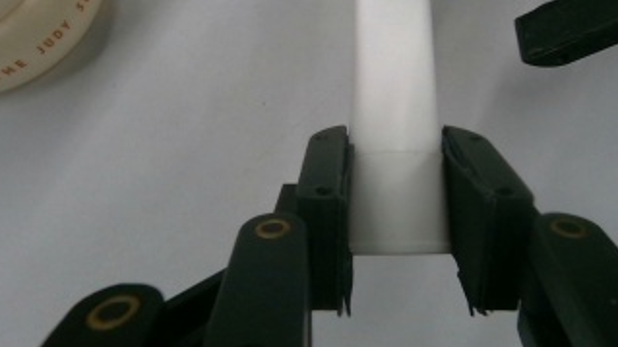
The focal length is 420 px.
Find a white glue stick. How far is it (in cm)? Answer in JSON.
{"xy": [396, 80], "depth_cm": 8.5}
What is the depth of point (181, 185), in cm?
16.3
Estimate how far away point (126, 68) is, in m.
0.171
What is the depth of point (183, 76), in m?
0.172
